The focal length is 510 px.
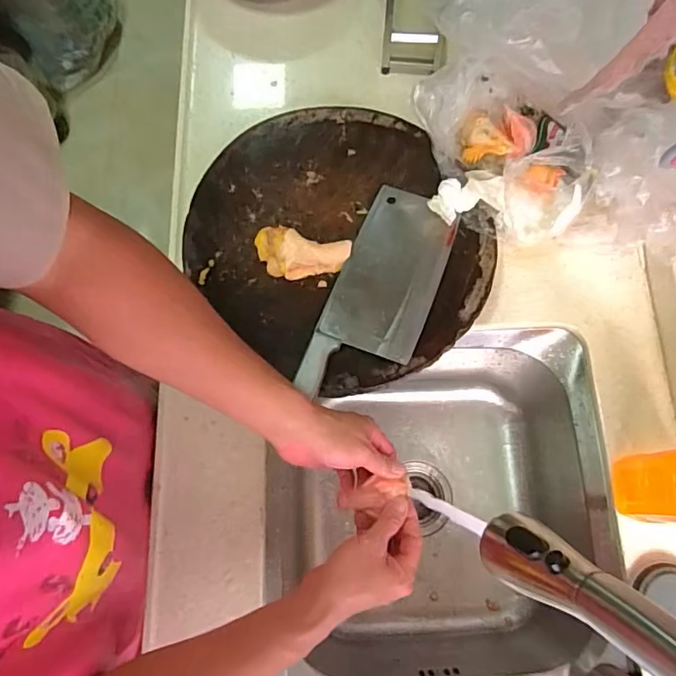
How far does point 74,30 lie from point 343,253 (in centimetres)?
155.0

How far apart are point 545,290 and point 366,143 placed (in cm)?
28.9

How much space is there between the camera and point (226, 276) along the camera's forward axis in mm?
596

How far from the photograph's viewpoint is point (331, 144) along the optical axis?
64.4 cm

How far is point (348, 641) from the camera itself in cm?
67.5

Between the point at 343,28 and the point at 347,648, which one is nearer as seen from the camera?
the point at 347,648

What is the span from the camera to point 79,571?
34.5 centimetres

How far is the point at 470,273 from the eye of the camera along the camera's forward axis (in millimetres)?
585

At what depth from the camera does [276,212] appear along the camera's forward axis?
0.62 m

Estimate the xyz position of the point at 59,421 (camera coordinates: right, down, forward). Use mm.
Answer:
(-192, 59, 364)

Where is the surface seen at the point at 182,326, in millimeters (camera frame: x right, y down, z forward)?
(-118, -9, 399)

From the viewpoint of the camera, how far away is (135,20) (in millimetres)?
1748

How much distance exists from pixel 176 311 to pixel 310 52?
1.759ft

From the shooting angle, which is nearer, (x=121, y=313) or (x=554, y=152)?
(x=121, y=313)

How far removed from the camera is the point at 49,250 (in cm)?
32.3

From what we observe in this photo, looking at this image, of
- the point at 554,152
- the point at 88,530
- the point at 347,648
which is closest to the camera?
the point at 88,530

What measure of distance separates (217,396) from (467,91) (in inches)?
17.68

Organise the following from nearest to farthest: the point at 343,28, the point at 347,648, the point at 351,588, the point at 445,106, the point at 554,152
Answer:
the point at 351,588 → the point at 554,152 → the point at 445,106 → the point at 347,648 → the point at 343,28

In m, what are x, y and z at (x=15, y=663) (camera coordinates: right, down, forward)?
(-0.190, 0.194, 0.305)

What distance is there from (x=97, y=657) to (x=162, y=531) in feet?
0.55

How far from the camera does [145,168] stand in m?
1.54

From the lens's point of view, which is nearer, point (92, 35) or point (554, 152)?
point (554, 152)

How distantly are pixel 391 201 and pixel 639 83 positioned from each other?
284 mm
